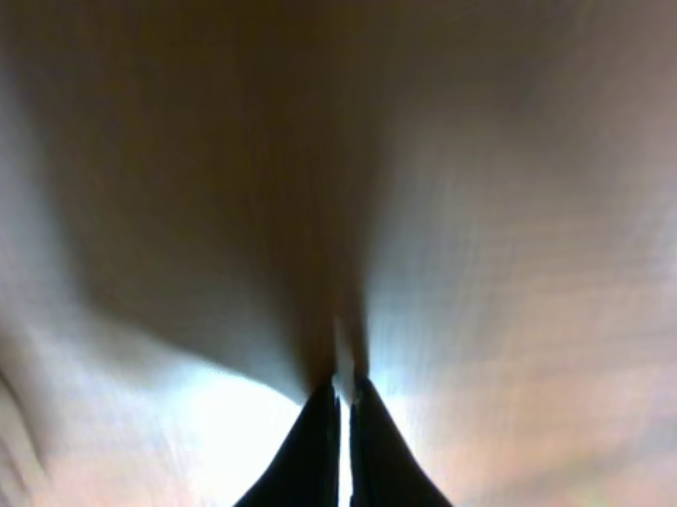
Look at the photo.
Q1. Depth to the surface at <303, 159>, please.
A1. 6.9 centimetres

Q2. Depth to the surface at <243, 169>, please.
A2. 6.9 centimetres

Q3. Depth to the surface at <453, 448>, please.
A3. 11.0 centimetres

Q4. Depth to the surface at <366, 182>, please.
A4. 7.2 centimetres

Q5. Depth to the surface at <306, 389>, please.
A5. 9.3 centimetres

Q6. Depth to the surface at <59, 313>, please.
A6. 7.6 centimetres

